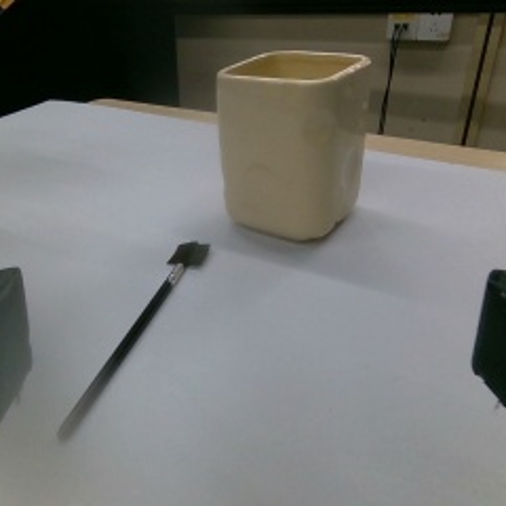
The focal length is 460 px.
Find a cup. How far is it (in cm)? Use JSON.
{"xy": [292, 91], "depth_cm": 26.0}
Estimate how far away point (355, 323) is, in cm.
24.9
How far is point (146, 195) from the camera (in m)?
0.405
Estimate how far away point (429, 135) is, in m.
1.461
